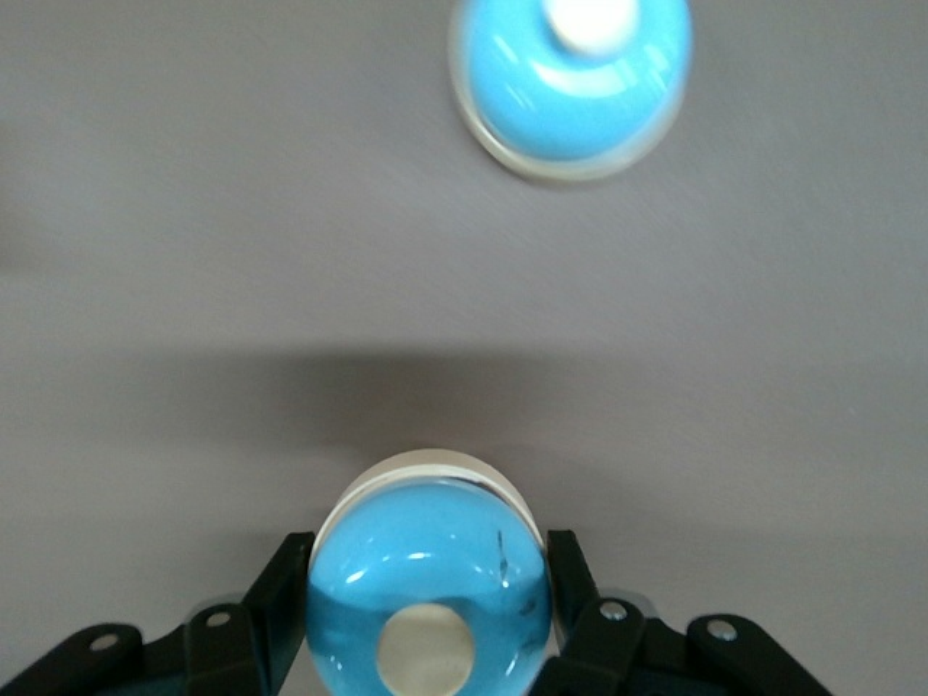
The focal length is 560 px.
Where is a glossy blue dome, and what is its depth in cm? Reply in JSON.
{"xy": [427, 540], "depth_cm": 11.9}
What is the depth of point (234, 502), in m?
0.182
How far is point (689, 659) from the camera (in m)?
0.102
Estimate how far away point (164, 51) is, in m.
0.165
